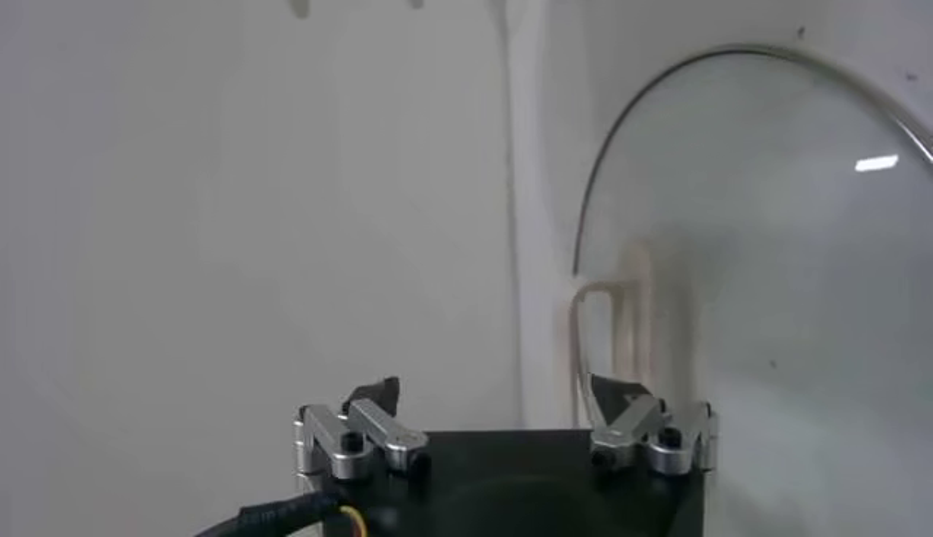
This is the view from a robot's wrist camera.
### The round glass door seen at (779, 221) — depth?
18.5 cm.

